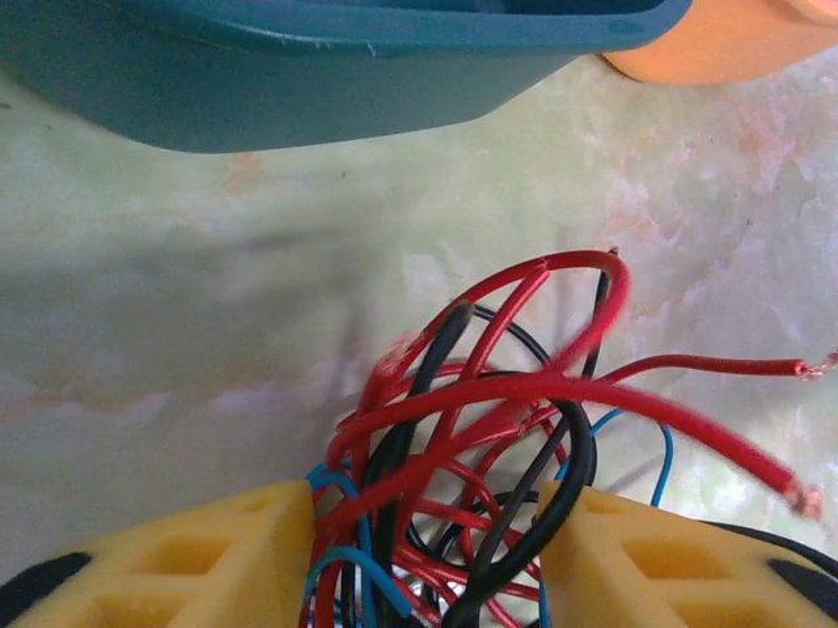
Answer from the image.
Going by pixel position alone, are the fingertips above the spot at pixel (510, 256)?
No.

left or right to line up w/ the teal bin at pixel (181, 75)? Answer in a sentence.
For the teal bin, it's left.

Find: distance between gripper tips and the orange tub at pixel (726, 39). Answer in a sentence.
That's about 17.0 cm.

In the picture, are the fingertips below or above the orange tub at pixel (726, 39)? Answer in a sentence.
The fingertips appear below the orange tub at pixel (726, 39) in the picture.

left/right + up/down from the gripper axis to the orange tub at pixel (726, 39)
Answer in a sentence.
Move 9.7 cm right and 6.9 cm up.

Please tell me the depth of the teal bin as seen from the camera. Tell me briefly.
Around 7.5 cm.

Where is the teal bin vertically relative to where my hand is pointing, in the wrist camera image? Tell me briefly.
Just 6.6 cm up.

